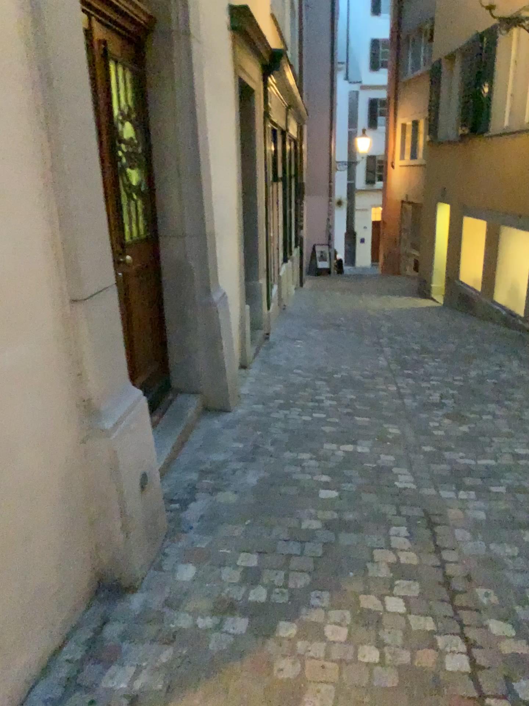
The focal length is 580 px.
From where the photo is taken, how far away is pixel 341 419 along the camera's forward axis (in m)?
4.09

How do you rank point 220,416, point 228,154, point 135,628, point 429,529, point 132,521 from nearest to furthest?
point 135,628, point 132,521, point 429,529, point 220,416, point 228,154

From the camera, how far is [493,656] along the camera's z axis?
1854mm

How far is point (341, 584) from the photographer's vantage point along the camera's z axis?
221cm

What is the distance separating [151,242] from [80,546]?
7.23 feet

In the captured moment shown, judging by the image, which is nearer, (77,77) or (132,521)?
(77,77)

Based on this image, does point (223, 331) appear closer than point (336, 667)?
No

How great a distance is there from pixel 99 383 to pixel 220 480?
119 centimetres

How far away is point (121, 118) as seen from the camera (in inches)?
134

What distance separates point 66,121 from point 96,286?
1.81 ft

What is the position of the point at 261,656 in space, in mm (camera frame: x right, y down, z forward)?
(-5, 983, 1832)

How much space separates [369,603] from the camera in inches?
82.9

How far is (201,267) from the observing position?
3.87m

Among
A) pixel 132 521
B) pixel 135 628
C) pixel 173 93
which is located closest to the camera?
pixel 135 628

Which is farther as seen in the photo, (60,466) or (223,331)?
(223,331)

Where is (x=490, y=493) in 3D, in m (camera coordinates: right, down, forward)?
(1.17, 0.76, 2.98)

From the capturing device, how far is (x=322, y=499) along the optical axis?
2.89 metres

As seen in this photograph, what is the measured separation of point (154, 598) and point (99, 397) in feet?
2.50

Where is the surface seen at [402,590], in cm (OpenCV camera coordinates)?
(52, 92, 219)

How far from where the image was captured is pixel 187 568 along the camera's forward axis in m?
2.30

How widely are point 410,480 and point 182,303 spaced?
184 centimetres

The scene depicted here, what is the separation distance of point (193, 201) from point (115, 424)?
2.03m

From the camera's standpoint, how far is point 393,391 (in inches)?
189
